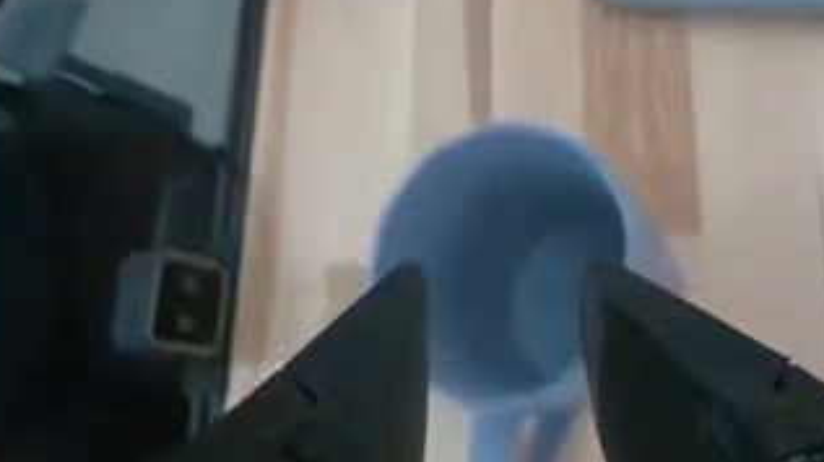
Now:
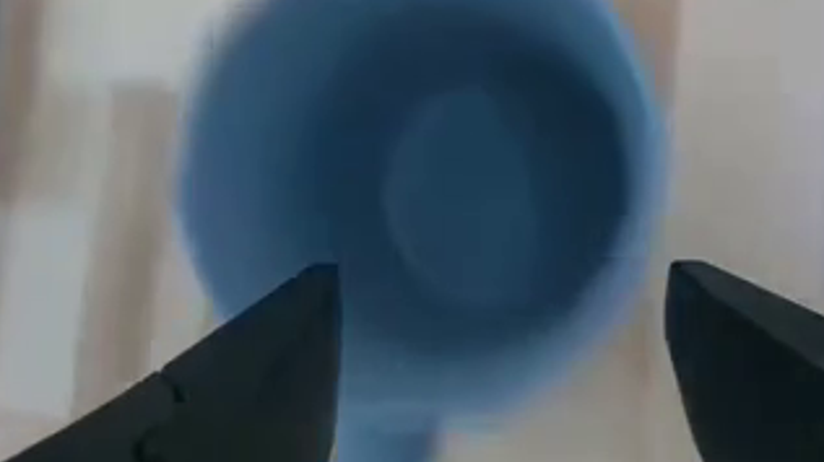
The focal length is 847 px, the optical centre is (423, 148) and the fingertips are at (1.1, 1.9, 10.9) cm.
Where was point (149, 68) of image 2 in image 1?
[348, 253]
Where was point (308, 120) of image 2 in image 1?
[447, 257]
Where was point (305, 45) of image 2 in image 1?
[438, 207]
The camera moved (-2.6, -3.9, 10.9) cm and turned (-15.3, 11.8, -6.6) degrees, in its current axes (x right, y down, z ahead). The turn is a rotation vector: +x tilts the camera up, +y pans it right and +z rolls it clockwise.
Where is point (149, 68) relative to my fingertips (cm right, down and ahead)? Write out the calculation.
In image 1: (348, 253)
Lens distortion: small
With the camera's turn undone = (348, 253) rotated by (15.3, -11.8, 6.6) degrees = (166, 4)
Disparity in y = 4 − 68 = -64 px
Pixels from centre = 4 − 148 = -144 px
Depth = (focal length × move down − pixels from centre × move ahead) / disparity = (847 × (-3.9) − (-144) × 10.9) / (-64) = (-3303.3 − (-1569.6)) / (-64) = -1733.7 / (-64) = 27.1 cm
Right of the camera = (x − centre x) × depth / focal length = (149 − 423) × 27.1 / 847 = -8.8 cm
Down from the camera = (y − centre y) × depth / focal length = (68 − 148) × 27.1 / 847 = -2.6 cm
From the fingertips = (right, down, depth) − fingertips = (-8.8, -2.6, 27.1) − (1.1, 1.9, 10.9) = (-9.9, -4.5, 16.2) cm
Would the fingertips close on that exact spot? no
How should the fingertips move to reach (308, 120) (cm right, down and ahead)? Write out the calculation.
In image 1: (447, 257)
Lens distortion: small
With the camera's turn undone = (447, 257) rotated by (15.3, -11.8, 6.6) degrees = (270, 21)
Disparity in y = 21 − 120 = -99 px
Pixels from centre = 21 − 148 = -127 px
Depth = (focal length × move down − pixels from centre × move ahead) / disparity = (847 × (-3.9) − (-127) × 10.9) / (-99) = (-3303.3 − (-1384.3)) / (-99) = -1919 / (-99) = 19.4 cm
Right of the camera = (x − centre x) × depth / focal length = (308 − 423) × 19.4 / 847 = -2.6 cm
Down from the camera = (y − centre y) × depth / focal length = (120 − 148) × 19.4 / 847 = -0.6 cm
From the fingertips = (right, down, depth) − fingertips = (-2.6, -0.6, 19.4) − (1.1, 1.9, 10.9) = (-3.7, -2.5, 8.5) cm
Would the fingertips close on that exact spot? no
